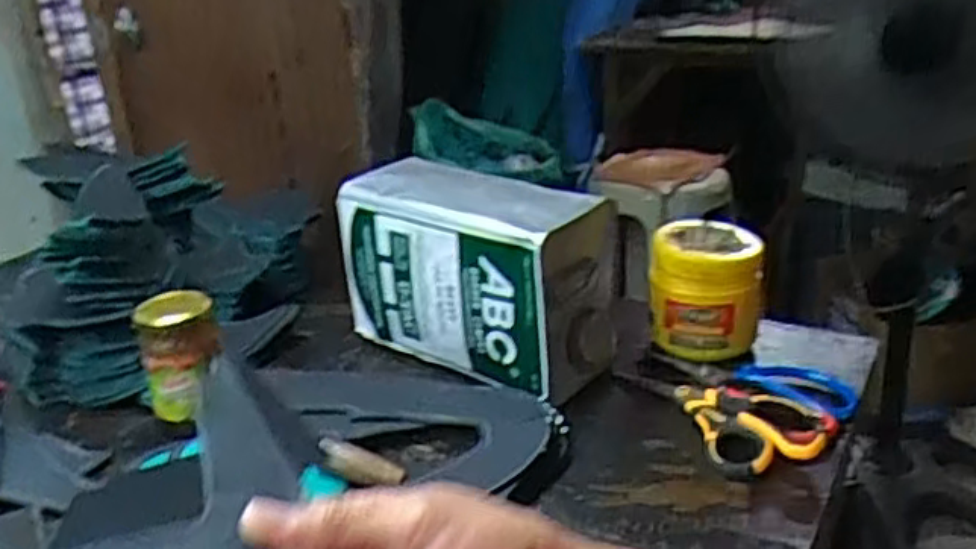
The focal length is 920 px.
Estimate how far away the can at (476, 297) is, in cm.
82.6
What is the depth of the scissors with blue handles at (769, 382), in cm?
76.5
